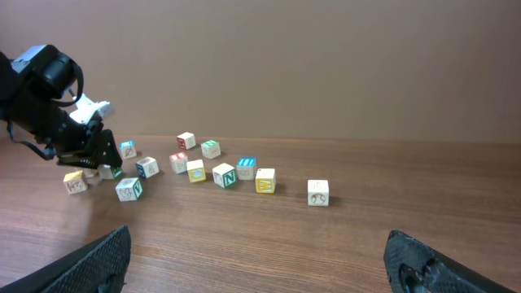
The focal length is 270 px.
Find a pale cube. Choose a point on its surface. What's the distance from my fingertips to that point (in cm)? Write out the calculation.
Where the fingertips would meet: pixel (257, 242), depth ≈ 9.5 cm
Pale cube: pixel (317, 185), depth ≈ 39.8 cm
Forward = object depth - fingertip depth = 39.8 - 9.5 = 30.3 cm
Right of the fingertips ≈ 9.0 cm
Down from the fingertips ≈ 2.6 cm
Total distance = √(forward² + right² + down²) = √(30.3² + 9.0² + 2.6²) = 31.7 cm
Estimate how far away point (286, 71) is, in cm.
58.3
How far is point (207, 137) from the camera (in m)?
0.70
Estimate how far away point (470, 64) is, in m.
0.49
